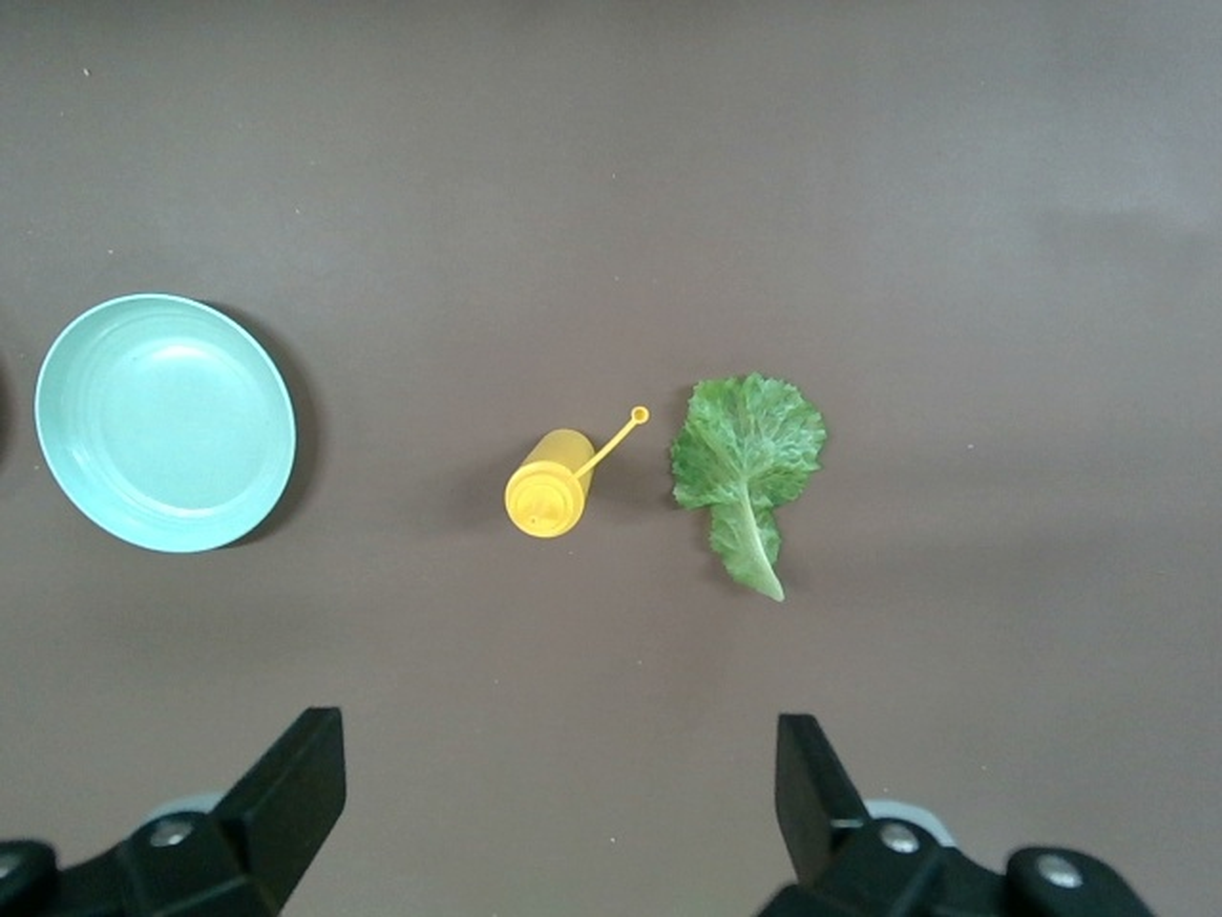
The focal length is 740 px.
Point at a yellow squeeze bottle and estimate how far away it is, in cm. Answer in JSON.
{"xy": [545, 491], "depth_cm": 43.2}
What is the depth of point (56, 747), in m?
0.638
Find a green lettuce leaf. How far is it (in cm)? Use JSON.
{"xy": [745, 449], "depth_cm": 55.9}
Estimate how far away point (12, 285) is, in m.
0.564
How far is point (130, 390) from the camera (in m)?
0.570
